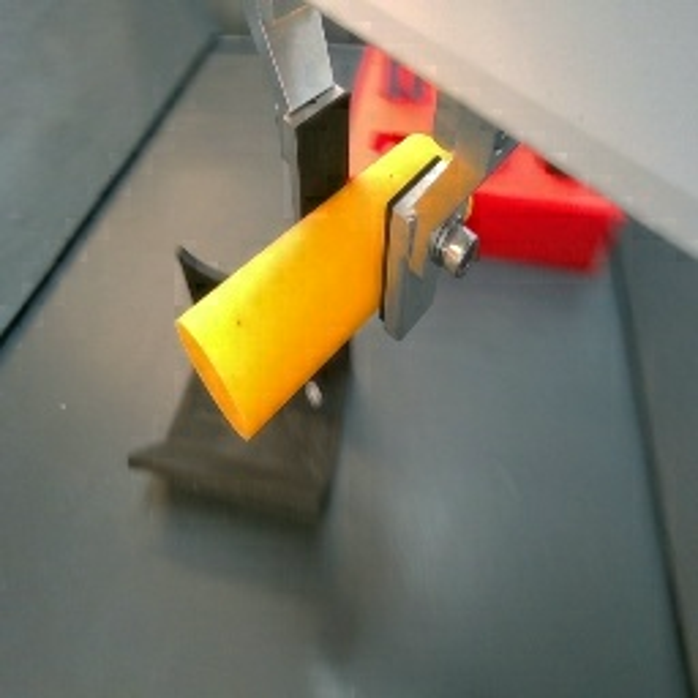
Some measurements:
In three-dimensional space, how far apart are the surface at column 366, row 636 and the surface at column 216, row 254?
Answer:
~10.8 inches
Tell me how far into the scene the surface at column 366, row 636 sits, measured from the camera.
Answer:
Approximately 9.4 inches.
Looking at this photo, what's the depth of the surface at column 633, row 230?
Answer:
14.5 inches, roughly.
How much distance separates the camera from the surface at column 696, row 415?
Answer:
Approximately 10.5 inches.
